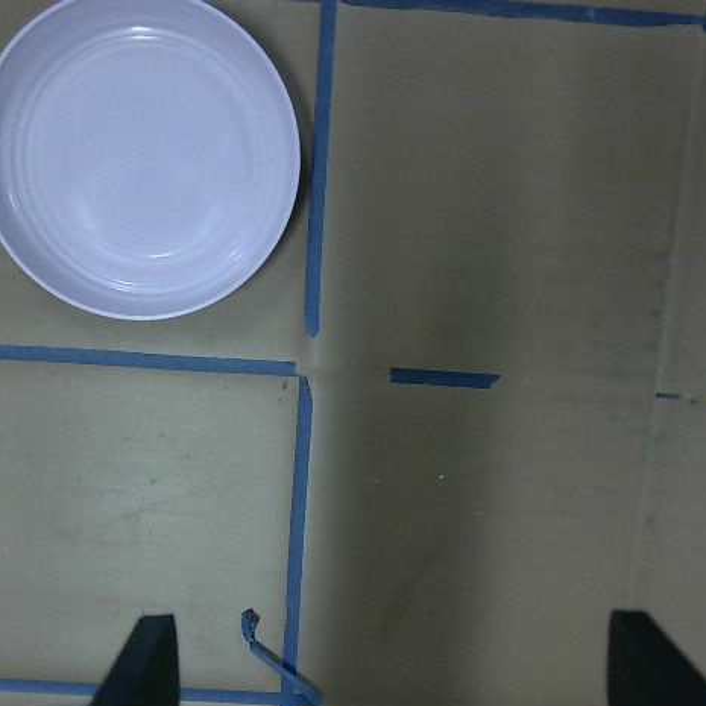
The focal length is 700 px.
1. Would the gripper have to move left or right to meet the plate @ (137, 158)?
For the plate, it's left.
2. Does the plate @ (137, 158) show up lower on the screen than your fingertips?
No.
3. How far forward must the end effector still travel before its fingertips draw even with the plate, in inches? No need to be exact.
I'd say 12 inches.
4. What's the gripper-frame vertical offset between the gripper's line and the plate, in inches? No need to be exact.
Nudge it 6 inches up.
